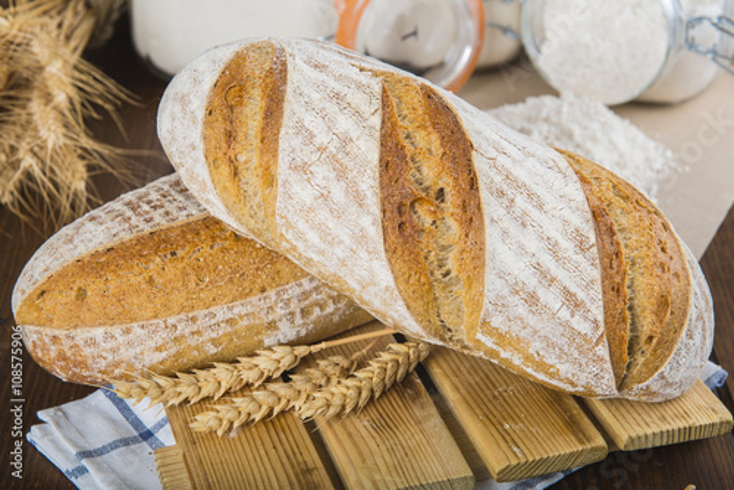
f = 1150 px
Is it the wheat stalk near <223, 376> or the loaf of bread near <441, 219> that's larger? That's the loaf of bread.
Determine whether the wooden plank near <514, 418> is wider than 7 centimetres. no
Quick check: width of the loaf of bread near <441, 219> in cm? Best guess: 11.0 centimetres.
What is the true length of the bundle of wheat ears near <282, 396>, not its size in pixels in cm? About 15.1 centimetres, I think.
will need to grip the wheat stalk near <223, 376>, how wide is it
Measure in cm. 1.4 centimetres
Not the pixel distance, the real one: how far is the bundle of wheat ears near <282, 396> from the wheat stalk near <223, 376> in cm? Roughly 3.1 centimetres in a straight line.
Depth to the bundle of wheat ears near <282, 396>, please. Measure in cm. Close to 55.5 centimetres.
